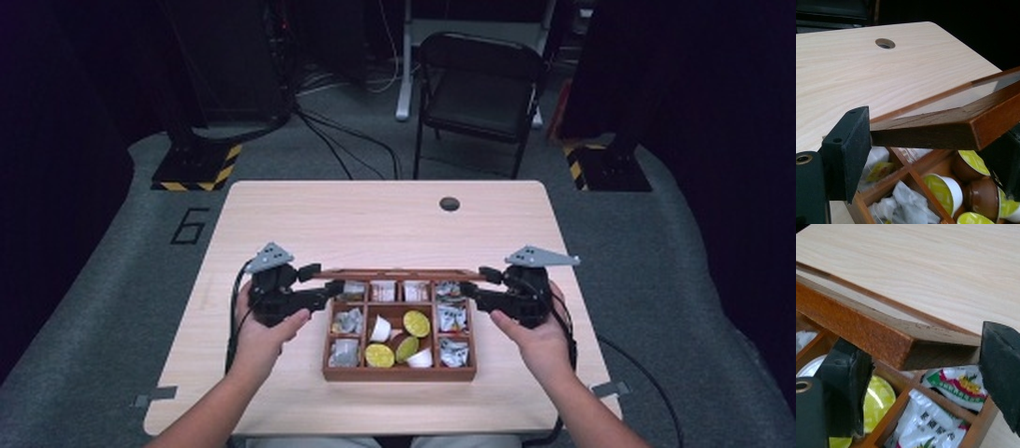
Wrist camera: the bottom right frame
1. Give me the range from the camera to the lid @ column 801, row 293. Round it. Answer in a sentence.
The lid @ column 801, row 293 sits about 8 centimeters away.
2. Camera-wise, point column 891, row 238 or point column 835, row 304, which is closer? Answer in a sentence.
It looks like point column 835, row 304 is nearer.
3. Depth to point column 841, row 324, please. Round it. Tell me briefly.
7 centimeters or so.
